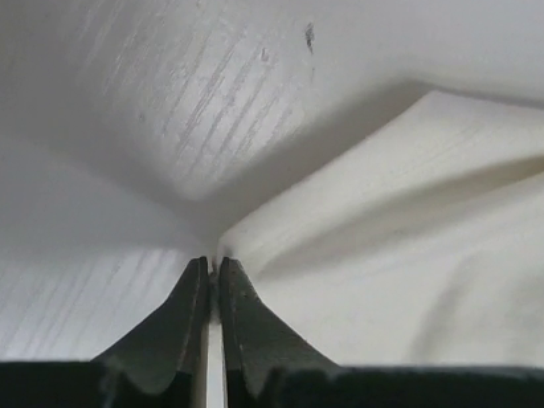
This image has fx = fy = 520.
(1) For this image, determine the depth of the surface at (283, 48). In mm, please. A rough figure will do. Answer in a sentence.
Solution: The distance between the lens and the surface at (283, 48) is 141 millimetres.
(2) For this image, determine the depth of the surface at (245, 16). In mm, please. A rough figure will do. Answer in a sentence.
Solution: The distance between the lens and the surface at (245, 16) is 134 millimetres.
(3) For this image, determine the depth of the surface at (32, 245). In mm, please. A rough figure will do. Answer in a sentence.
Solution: The distance between the lens and the surface at (32, 245) is 139 millimetres.
